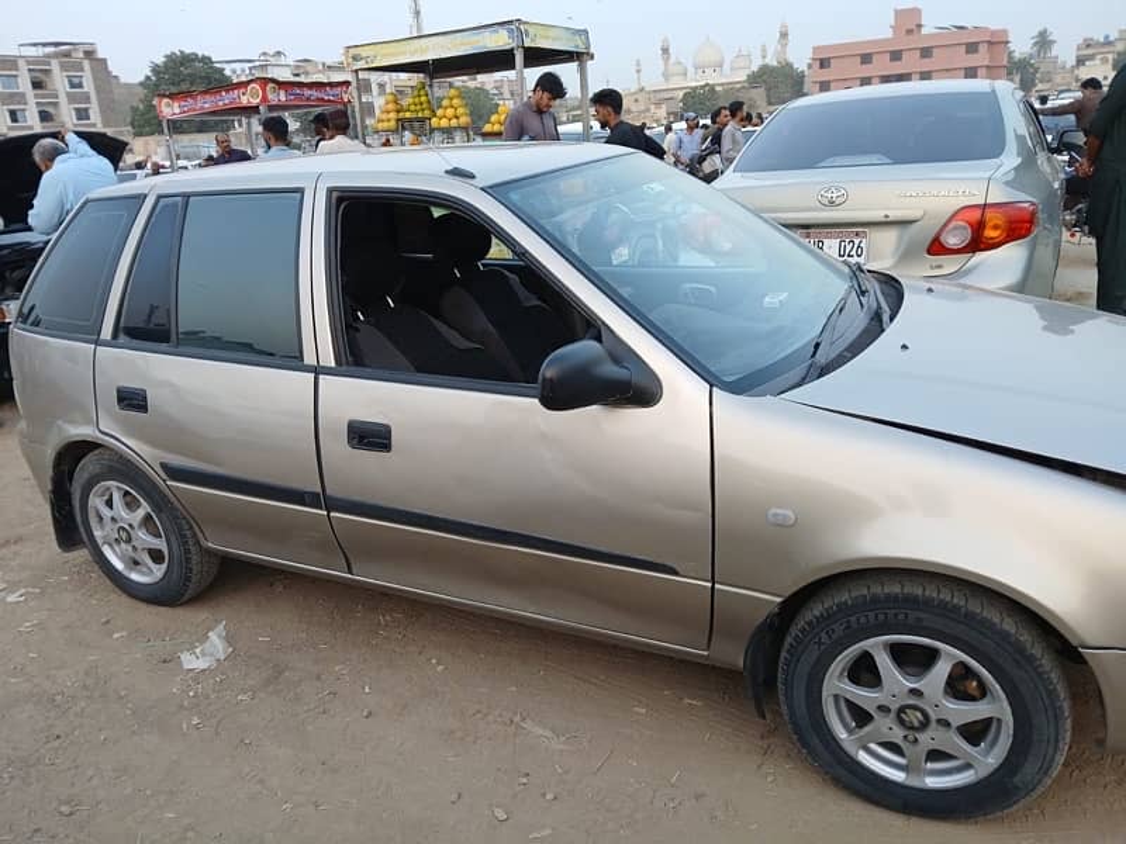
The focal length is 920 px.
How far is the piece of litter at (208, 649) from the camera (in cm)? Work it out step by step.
Opposite edges: (181, 666), (227, 630)
Actual size ≈ 21.0 cm
Size in the image = √((227 − 181)² + (666 − 630)²) = 58 px
Distance = focal length × actual size / size in the image = 920 × 21.0 / 58 = 333.1 cm
